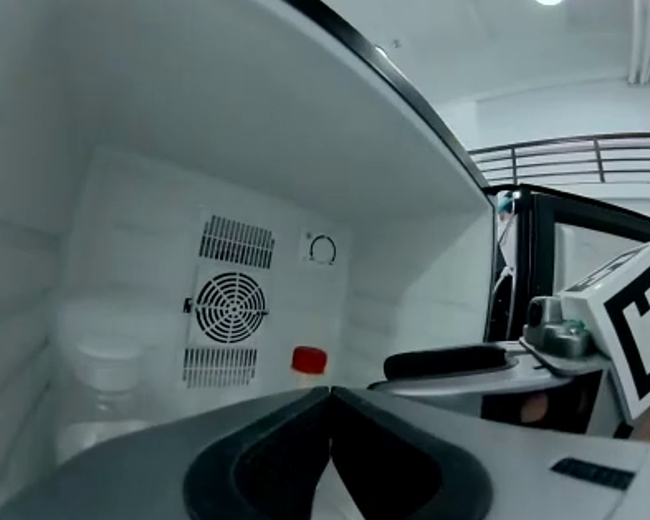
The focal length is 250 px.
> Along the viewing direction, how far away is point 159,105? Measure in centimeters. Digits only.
13.2
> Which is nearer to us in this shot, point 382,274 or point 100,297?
point 100,297
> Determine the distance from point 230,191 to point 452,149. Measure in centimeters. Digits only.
22.6
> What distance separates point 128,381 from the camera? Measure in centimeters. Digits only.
20.1
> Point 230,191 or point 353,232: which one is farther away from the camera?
point 353,232
